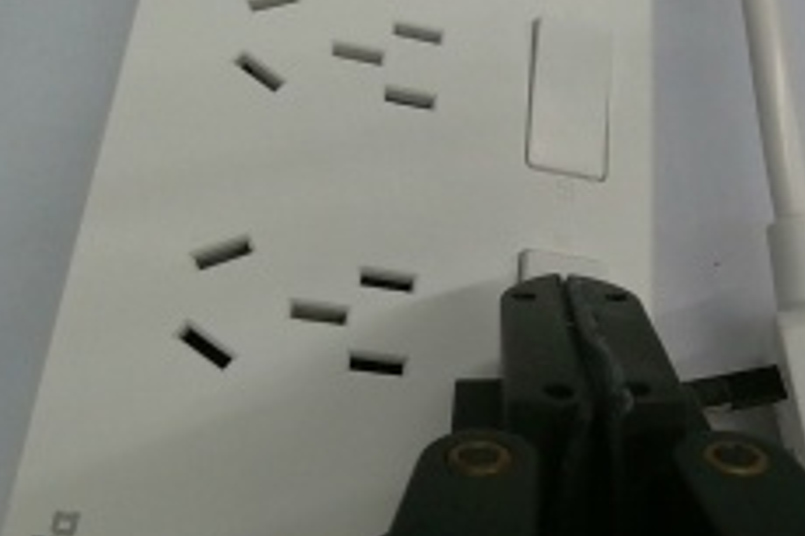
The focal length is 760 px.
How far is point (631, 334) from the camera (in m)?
0.090
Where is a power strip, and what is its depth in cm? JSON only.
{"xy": [379, 134], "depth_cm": 11.9}
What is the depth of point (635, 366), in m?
0.084
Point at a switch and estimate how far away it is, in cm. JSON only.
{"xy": [568, 47], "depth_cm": 13.1}
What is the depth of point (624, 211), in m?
0.126
